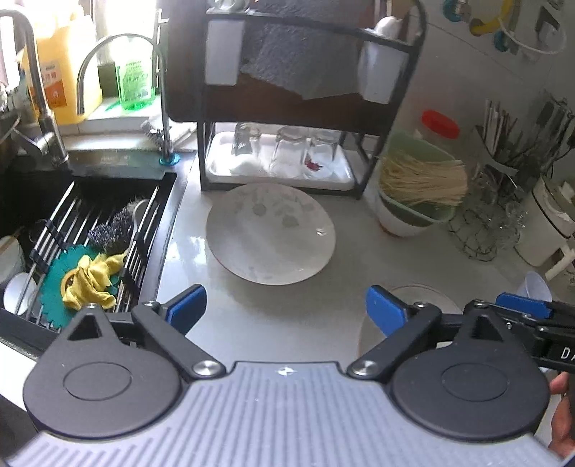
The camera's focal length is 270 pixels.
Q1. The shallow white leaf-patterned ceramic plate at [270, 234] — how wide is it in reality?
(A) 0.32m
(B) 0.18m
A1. B

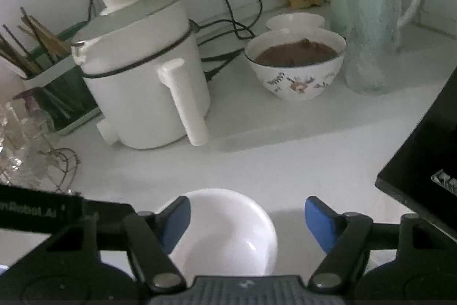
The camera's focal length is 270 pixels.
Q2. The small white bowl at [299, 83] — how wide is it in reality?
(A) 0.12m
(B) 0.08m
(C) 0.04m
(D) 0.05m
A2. A

